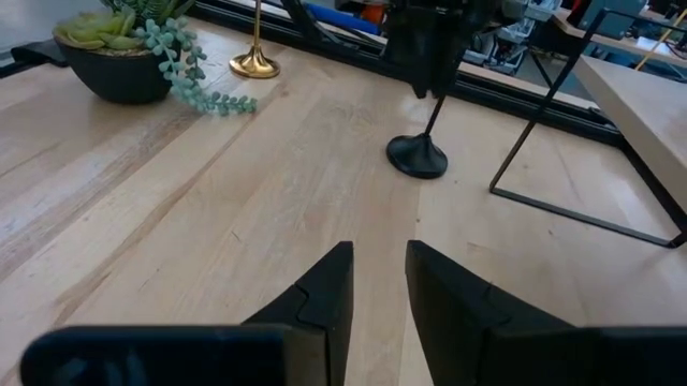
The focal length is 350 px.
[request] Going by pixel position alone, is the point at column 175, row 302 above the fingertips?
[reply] No.
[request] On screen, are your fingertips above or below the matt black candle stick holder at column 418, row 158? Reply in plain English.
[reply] In the photo, the fingertips are below the matt black candle stick holder at column 418, row 158.
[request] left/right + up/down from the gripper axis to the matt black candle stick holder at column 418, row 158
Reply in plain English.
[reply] You'd move 6.6 centimetres to the right and 3.4 centimetres down.
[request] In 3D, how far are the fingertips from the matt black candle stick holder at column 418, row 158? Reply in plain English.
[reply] About 27.3 centimetres.
